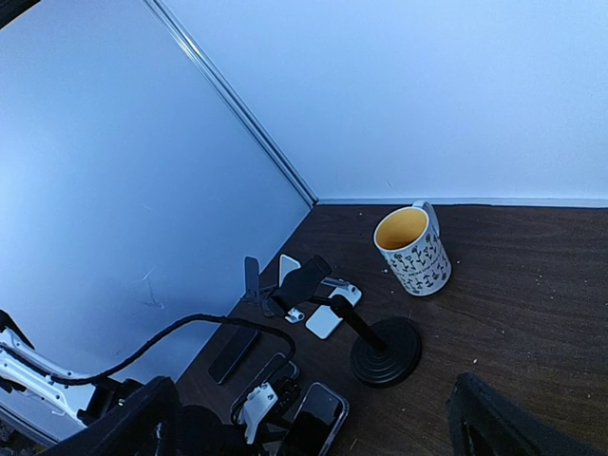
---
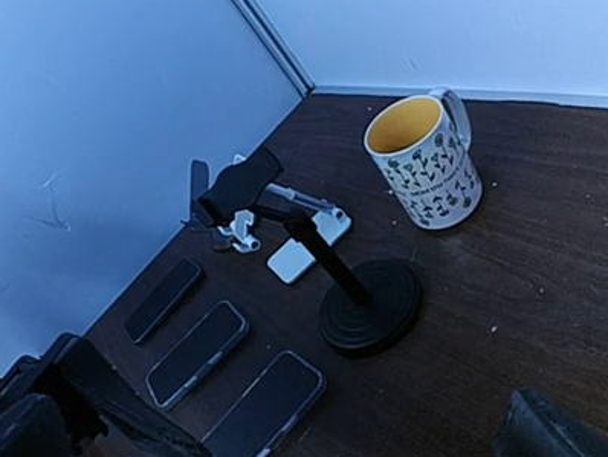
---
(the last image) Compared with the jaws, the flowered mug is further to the right in the image.
